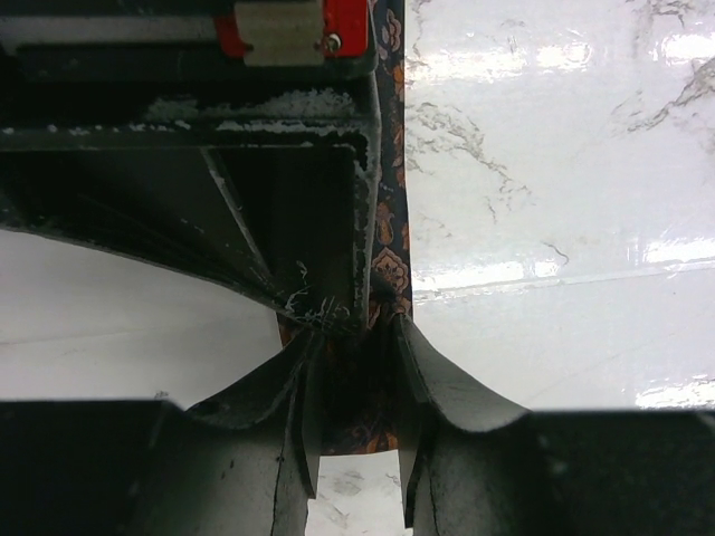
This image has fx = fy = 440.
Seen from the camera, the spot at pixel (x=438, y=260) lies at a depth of 16.6 cm.
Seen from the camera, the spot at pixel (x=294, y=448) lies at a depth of 8.0 cm.
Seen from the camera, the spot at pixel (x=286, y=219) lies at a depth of 8.5 cm.
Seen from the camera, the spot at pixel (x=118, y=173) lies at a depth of 7.9 cm.
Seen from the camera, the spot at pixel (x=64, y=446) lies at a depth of 3.2 cm.
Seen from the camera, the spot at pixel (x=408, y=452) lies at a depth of 10.7 cm.
